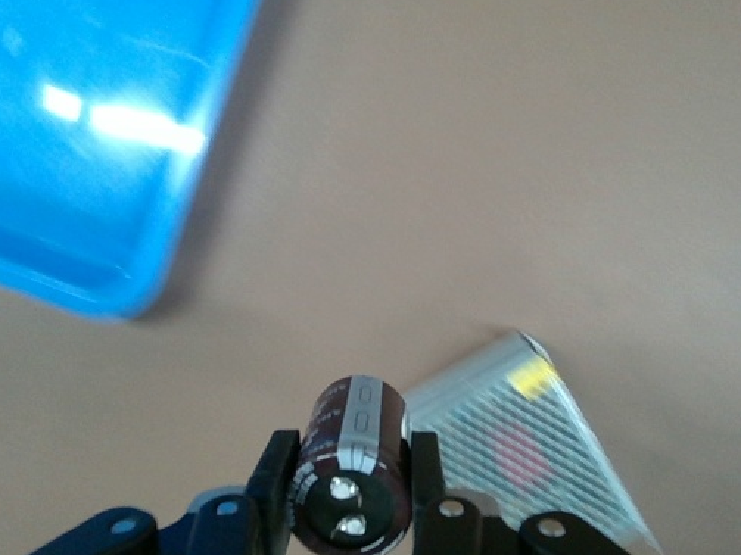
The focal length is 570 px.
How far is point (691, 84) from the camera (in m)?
0.326
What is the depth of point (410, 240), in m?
0.335
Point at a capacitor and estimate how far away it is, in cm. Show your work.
Location: (349, 490)
Edges: (296, 468), (407, 468)
Apparent size = 407 - 296 = 111 px
True size ≈ 2.6 cm
Depth = focal length × true size / apparent size = 570 × 2.6 / 111 = 13.4 cm
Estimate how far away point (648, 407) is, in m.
0.334
